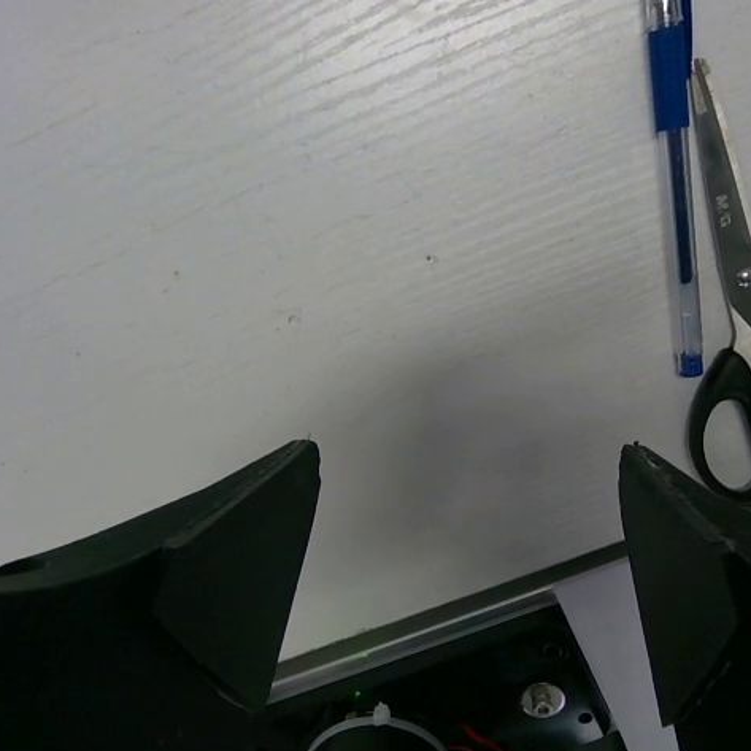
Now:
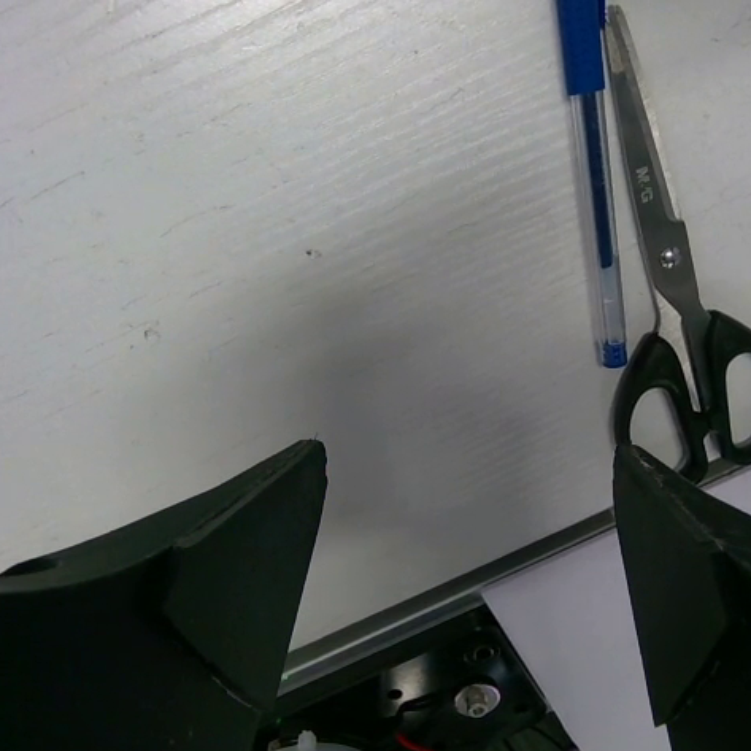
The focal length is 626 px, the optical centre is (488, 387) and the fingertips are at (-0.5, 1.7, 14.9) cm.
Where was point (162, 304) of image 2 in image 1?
[306, 294]
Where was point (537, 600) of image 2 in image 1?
[606, 602]
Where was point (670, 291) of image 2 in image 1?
[746, 309]
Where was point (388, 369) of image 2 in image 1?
[484, 365]
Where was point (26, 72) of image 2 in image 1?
[233, 109]
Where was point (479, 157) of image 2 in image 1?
[578, 183]
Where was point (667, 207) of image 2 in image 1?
[744, 231]
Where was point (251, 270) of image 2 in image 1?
[379, 270]
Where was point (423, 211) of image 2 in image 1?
[527, 227]
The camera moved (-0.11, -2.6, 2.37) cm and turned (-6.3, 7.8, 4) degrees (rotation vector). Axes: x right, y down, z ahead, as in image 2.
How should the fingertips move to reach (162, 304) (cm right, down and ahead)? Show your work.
Match in image 1: (306, 294)
Lens distortion: small
Corrected for the turn = (306, 294) rotated by (6.3, -7.8, -4) degrees = (195, 232)
Parallax in y = 232 - 304 = -72 px
Pixels from centre = 232 - 387 = -155 px
Depth = (focal length × move down - pixels from centre × move ahead) / parallax = (626 × (-2.6) - (-155) × 2.37) / (-72) = (-1627.6 - (-367.35)) / (-72) = -1260.25 / (-72) = 17.5 cm
Right of the camera = (x - centre x) × depth / focal length = (162 - 488) × 17.5 / 626 = -9.1 cm
Down from the camera = (y - centre y) × depth / focal length = (304 - 387) × 17.5 / 626 = -2.3 cm
Offset = (right, down, depth) - fingertips = (-9.1, -2.3, 17.5) - (-0.5, 1.7, 14.9) = (-8.6, -4.0, 2.6) cm
Between the fingers? no
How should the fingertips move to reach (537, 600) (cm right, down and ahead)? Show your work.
Match in image 1: (606, 602)
Lens distortion: small
Corrected for the turn = (606, 602) rotated by (6.3, -7.8, -4) degrees = (529, 519)
Parallax in y = 519 - 600 = -81 px
Pixels from centre = 519 - 387 = 132 px
Depth = (focal length × move down - pixels from centre × move ahead) / parallax = (626 × (-2.6) - 132 × 2.37) / (-81) = (-1627.6 - 312.84) / (-81) = -1940.44 / (-81) = 24.0 cm
Right of the camera = (x - centre x) × depth / focal length = (537 - 488) × 24.0 / 626 = 1.9 cm
Down from the camera = (y - centre y) × depth / focal length = (600 - 387) × 24.0 / 626 = 8.2 cm
Offset = (right, down, depth) - fingertips = (1.9, 8.2, 24.0) - (-0.5, 1.7, 14.9) = (2.4, 6.5, 9.1) cm
Between the fingers? no
